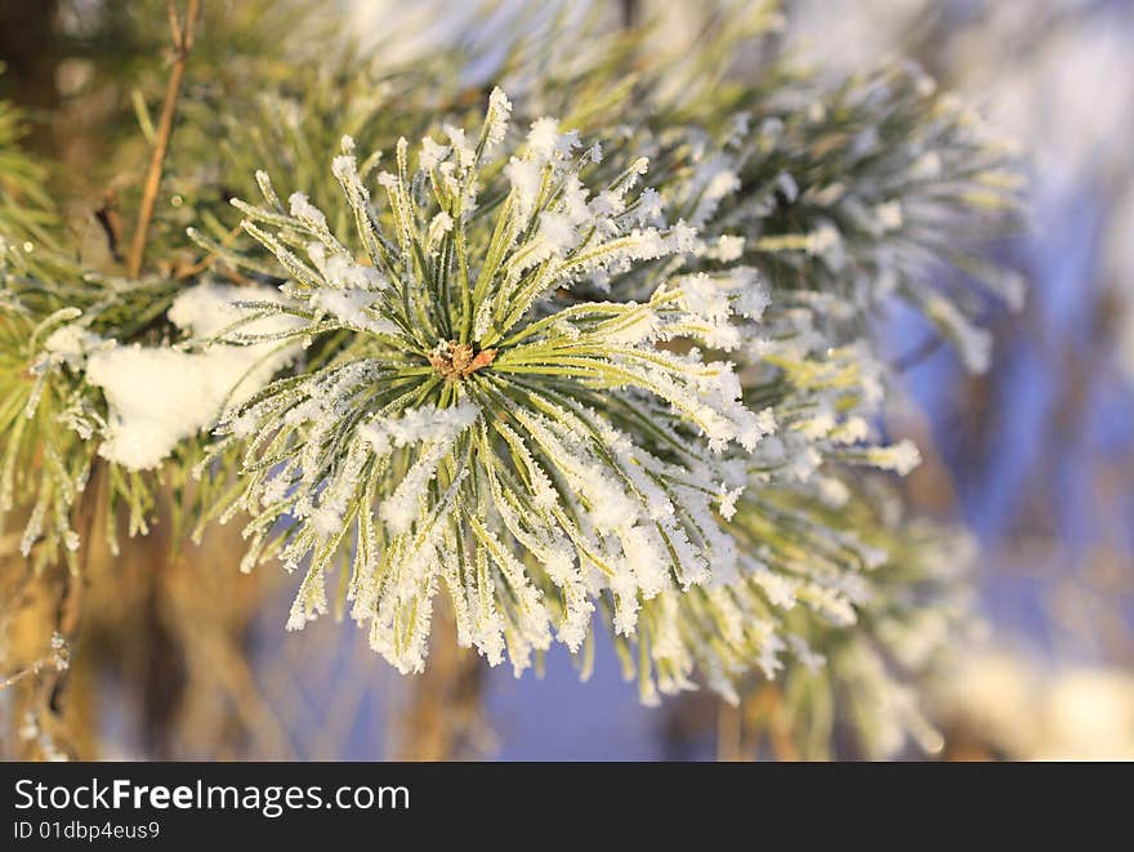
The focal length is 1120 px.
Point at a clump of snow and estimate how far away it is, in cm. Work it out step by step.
Pixel: (184, 377)
Edges: (99, 449), (280, 299)
Apparent size = √((280 - 99)² + (449 - 299)²) = 235 px
Real size ≈ 4.0 cm
Distance = focal length · real size / apparent size = 1120 · 4.0 / 235 = 19.1 cm
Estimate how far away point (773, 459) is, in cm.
19.2
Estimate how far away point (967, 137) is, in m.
0.243
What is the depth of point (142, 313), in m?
0.203
